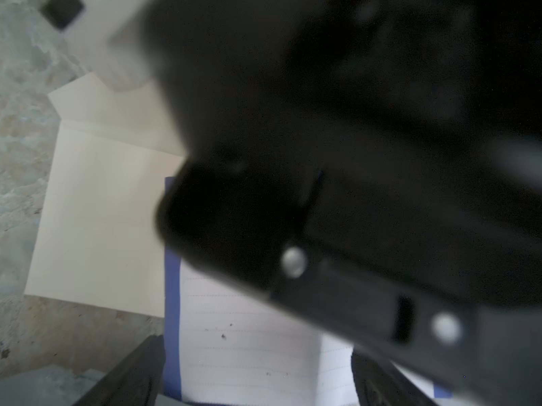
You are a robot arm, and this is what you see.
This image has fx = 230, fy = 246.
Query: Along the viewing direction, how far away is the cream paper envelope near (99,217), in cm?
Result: approximately 14.4 centimetres
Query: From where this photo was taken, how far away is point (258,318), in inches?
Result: approximately 5.3 inches
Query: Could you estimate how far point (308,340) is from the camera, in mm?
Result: approximately 134 millimetres
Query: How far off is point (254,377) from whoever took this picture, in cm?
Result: approximately 13.2 centimetres
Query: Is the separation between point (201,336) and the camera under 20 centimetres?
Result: yes
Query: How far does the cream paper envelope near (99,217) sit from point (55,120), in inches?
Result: approximately 2.8 inches
